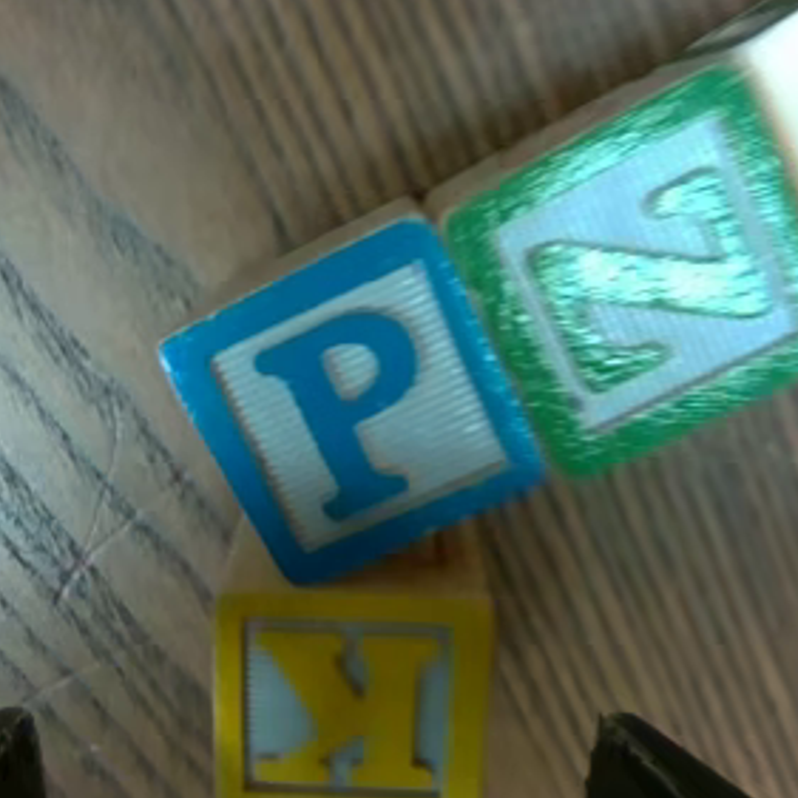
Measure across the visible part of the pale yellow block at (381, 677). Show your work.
Physical span ≈ 2.9 cm
Edge pixels: (217, 676), (487, 679)
Apparent span = sqrt((487 - 217)^2 + (679 - 676)^2) = 270 px
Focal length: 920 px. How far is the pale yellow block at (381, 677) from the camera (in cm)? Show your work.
Distance = focal length * physical span / apparent span = 920 * 2.9 / 270 = 9.9 cm
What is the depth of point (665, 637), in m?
0.13
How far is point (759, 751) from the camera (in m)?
0.13
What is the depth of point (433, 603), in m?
0.10
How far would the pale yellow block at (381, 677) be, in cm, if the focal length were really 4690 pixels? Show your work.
Distance = focal length * physical span / apparent span = 4690 * 2.9 / 270 = 50.4 cm
